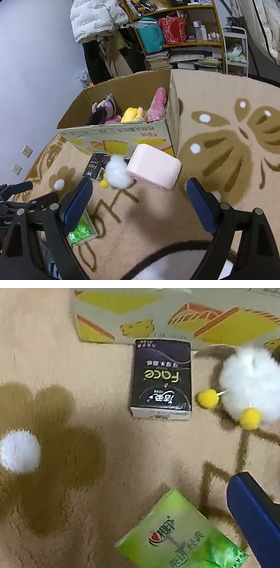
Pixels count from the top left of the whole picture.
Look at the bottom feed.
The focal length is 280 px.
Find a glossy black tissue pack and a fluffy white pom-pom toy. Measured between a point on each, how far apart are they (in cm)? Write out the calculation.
Glossy black tissue pack: at (161, 379), depth ≈ 21.3 cm
Fluffy white pom-pom toy: at (251, 385), depth ≈ 18.9 cm
Gap in the image plane ≈ 6.6 cm
Depth gap = 21.3 - 18.9 = 2.4 cm
Distance = sqrt(gap in the image plane^2 + depth gap^2) = sqrt(6.6^2 + 2.4^2) = 7.0 cm
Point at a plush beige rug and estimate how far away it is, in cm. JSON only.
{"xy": [32, 352], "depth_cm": 24.7}
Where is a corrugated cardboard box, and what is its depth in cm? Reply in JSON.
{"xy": [208, 299], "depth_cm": 17.7}
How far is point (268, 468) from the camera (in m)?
0.199
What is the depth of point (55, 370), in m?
0.238
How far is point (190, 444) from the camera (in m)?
0.210
